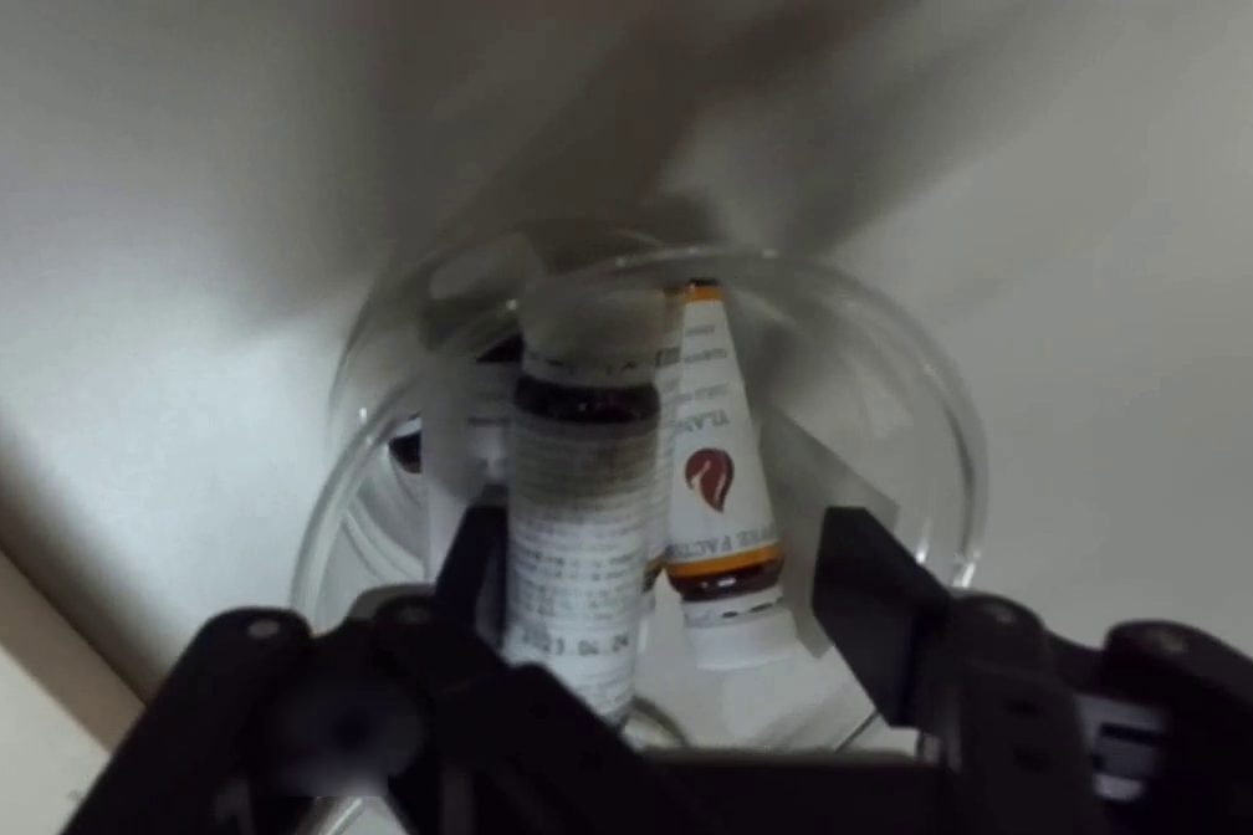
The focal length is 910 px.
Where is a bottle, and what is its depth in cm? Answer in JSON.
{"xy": [587, 405], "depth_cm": 14.0}
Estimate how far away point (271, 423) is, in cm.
19.7
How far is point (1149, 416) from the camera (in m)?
0.255
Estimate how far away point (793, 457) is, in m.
0.217
